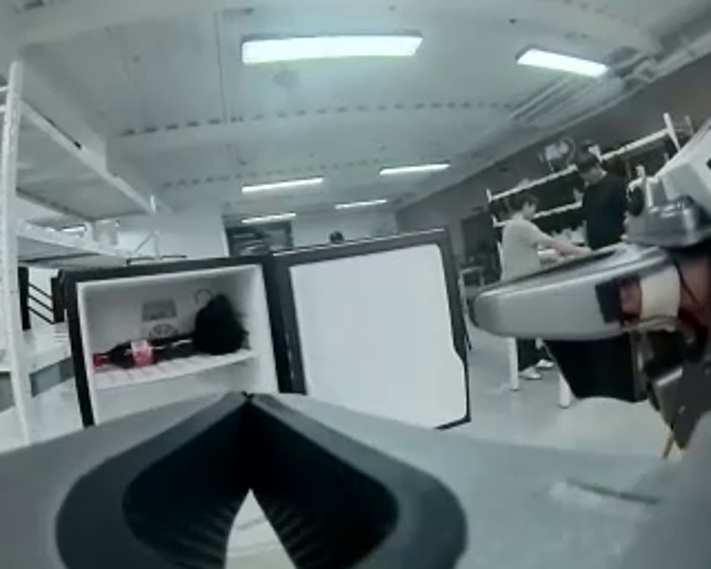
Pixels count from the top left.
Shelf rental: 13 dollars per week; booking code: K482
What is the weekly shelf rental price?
The shelf rental costs 13 dollars per week.
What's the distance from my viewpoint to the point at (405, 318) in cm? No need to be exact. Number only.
76
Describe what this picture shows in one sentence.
A gripper points towards a small open fridge holding a bottle on its side and a dark object, with two people standing by shelves in the background of a bright room.
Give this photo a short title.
Gripper facing an open fridge
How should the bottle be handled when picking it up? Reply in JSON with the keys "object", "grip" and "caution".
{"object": "bottle", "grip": "close gently around the body", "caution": "avoid squeezing hard or knocking the dark object beside it"}
